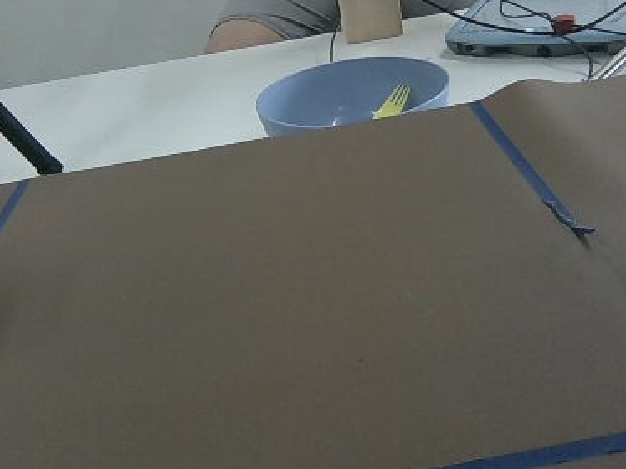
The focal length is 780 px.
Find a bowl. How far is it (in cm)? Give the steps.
Location: (342, 91)
Opposite edges: (256, 109), (445, 73)
Size in pixels = sqrt((445 - 256)^2 + (109 - 73)^2) = 192 px
Real size: about 19.7 cm
Distance from the camera = focal length * real size / size in pixels = 780 * 19.7 / 192 = 80.0 cm
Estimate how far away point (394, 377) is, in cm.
38.2
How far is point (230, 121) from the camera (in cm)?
102.5
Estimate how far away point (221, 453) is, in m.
0.354
